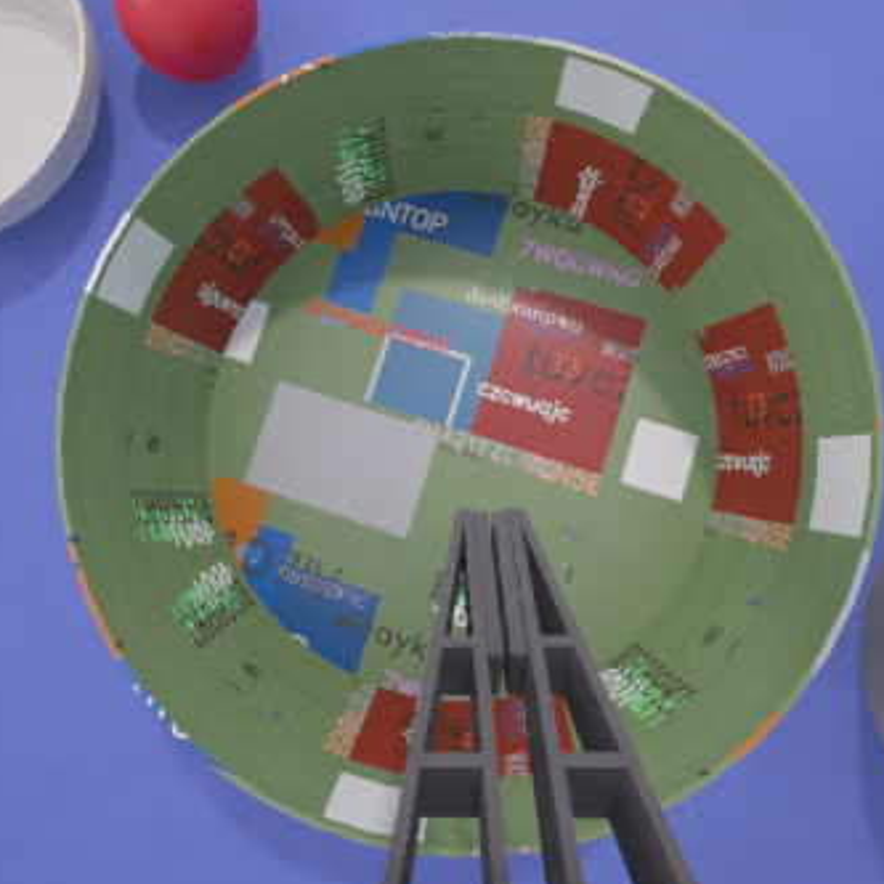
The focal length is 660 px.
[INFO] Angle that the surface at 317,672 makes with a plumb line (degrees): 7 deg
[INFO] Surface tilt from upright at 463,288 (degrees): 90 deg
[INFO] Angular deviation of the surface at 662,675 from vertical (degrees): 5 deg
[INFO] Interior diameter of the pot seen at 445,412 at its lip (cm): 16.3 cm
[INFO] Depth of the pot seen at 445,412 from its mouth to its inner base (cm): 6.5 cm
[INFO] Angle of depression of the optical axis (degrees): 86 deg
